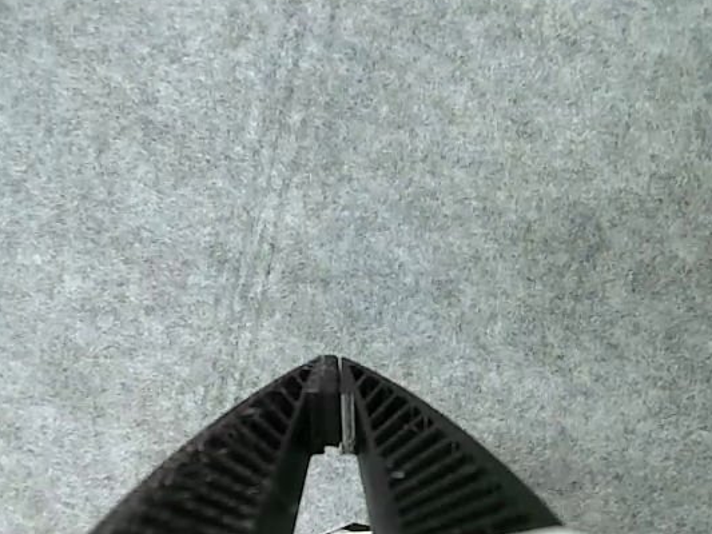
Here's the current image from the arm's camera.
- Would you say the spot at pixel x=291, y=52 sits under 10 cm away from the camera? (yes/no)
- no
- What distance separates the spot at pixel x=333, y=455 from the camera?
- Roughly 24.5 cm.
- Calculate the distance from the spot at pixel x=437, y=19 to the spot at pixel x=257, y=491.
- That's roughly 19.6 cm.
